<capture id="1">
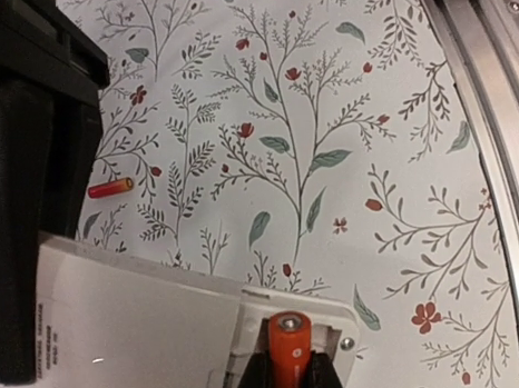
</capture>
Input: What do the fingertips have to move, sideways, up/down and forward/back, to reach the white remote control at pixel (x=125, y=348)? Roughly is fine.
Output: To land the fingertips on the white remote control at pixel (x=125, y=348), translate the gripper 4 cm to the left, 1 cm up and 0 cm back.
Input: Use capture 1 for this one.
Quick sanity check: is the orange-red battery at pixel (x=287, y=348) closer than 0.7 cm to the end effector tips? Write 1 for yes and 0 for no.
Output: 0
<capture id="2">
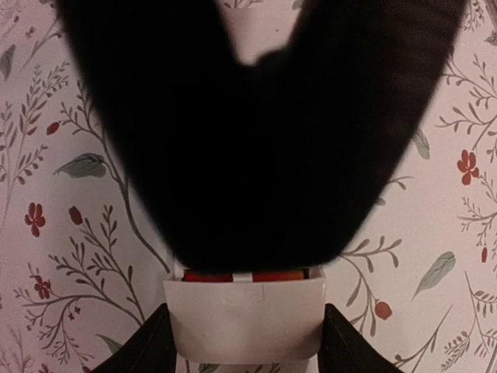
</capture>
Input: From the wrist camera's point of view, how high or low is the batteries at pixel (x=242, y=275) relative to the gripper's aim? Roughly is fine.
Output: In the eye-in-hand camera, the up/down gap between the gripper's aim and the batteries at pixel (x=242, y=275) is 2 cm up.
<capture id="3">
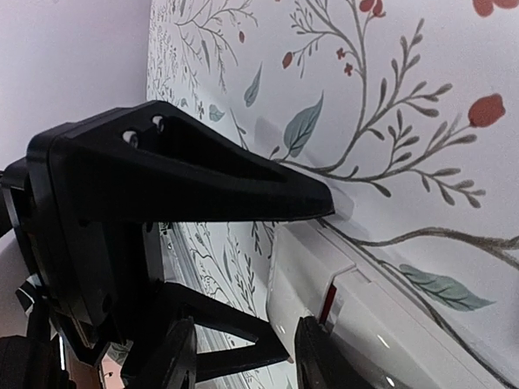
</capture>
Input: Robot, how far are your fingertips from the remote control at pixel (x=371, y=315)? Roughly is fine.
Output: Distance from the fingertips to the remote control at pixel (x=371, y=315): 5 cm.
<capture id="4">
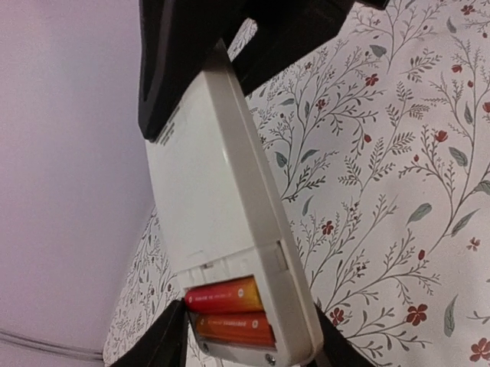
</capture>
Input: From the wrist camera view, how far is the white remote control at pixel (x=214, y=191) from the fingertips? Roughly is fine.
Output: The white remote control at pixel (x=214, y=191) lies roughly 5 cm from the fingertips.
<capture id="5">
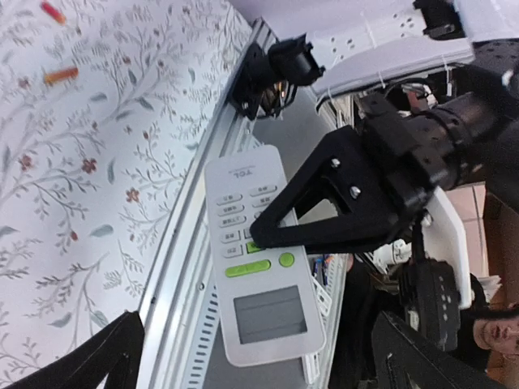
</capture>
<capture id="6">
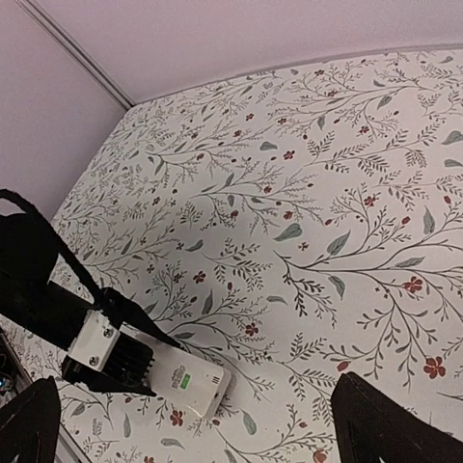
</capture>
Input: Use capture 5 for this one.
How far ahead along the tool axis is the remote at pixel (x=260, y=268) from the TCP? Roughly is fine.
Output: In the gripper's forward direction, the gap from the tips to the remote at pixel (x=260, y=268) measures 6 cm.
